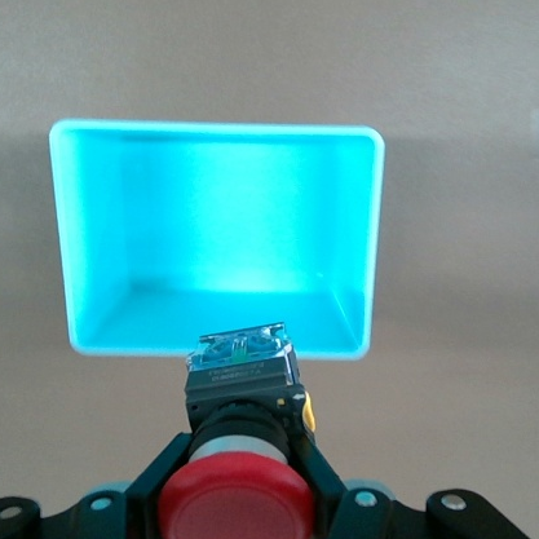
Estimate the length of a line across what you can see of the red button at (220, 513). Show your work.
Real span ≈ 3.7 cm
Edges: (159, 513), (313, 513)
Span in pixels = 313 − 159 = 154 px
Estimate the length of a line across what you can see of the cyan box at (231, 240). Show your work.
Real span ≈ 14.3 cm
Edges: (60, 236), (376, 244)
Span in pixels = √((376 − 60)² + (244 − 236)²) = 316 px
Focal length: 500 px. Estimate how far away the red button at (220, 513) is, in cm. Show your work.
Depth = focal length × real span ÷ span in pixels = 500 × 3.7 ÷ 154 = 12.0 cm
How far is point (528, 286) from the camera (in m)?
0.309
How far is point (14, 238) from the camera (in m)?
0.300
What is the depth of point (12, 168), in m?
0.289
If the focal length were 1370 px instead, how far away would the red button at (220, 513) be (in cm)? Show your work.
Depth = focal length × real span ÷ span in pixels = 1370 × 3.7 ÷ 154 = 32.9 cm
